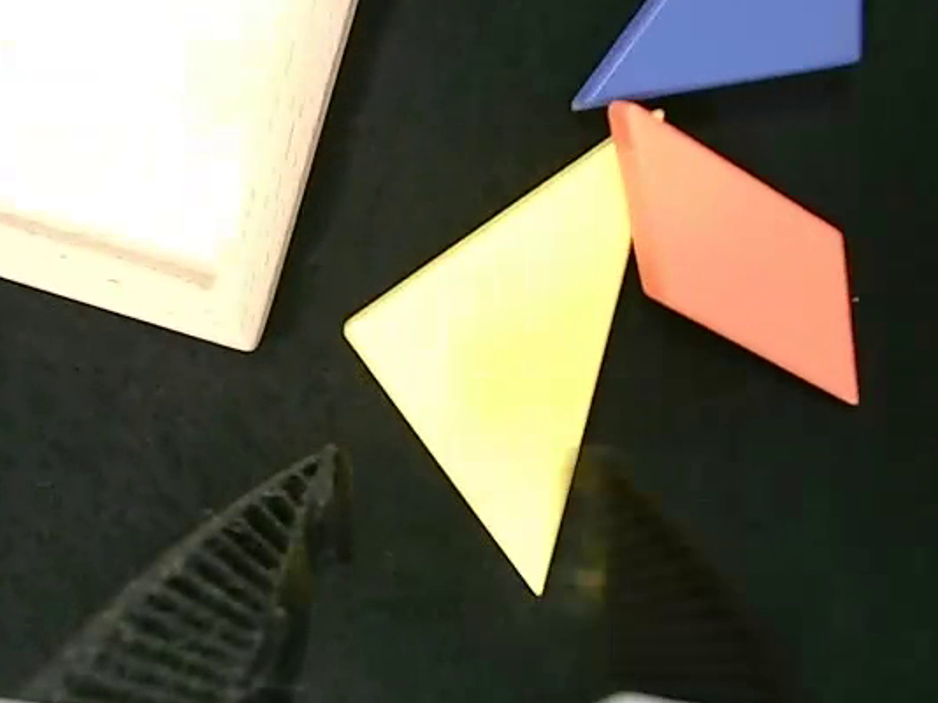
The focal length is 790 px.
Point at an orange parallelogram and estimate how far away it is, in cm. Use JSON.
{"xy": [733, 283], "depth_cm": 14.9}
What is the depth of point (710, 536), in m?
0.174
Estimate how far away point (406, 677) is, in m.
0.185
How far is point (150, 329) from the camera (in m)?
0.160
